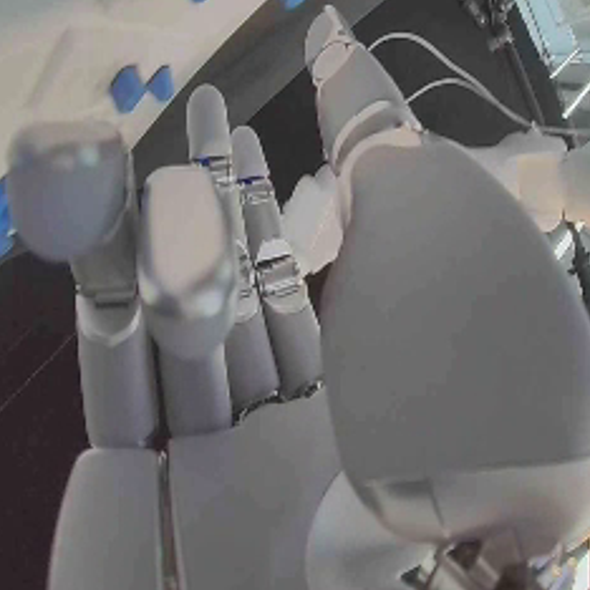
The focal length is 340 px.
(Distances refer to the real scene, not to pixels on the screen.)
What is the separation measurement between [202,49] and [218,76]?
10.0cm

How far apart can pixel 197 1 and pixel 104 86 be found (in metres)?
0.095

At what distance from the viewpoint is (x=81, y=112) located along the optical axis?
196 millimetres

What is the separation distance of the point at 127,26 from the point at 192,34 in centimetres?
7.5

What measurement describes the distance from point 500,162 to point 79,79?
461 millimetres

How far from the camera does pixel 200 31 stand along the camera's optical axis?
0.222m

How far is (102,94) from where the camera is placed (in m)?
0.197

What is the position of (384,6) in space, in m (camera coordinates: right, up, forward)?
(0.175, 0.465, 0.562)

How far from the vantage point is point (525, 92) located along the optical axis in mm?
547

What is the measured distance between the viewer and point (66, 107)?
0.587 ft

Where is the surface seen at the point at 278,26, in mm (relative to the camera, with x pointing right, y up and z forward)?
(-25, 244, 339)

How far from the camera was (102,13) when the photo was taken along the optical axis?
0.131m

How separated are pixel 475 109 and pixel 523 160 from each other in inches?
11.27

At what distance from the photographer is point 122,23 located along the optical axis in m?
0.149

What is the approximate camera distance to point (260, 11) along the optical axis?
26.8cm

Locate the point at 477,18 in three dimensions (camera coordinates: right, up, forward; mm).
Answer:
(375, 444, 528)

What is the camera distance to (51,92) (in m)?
0.155
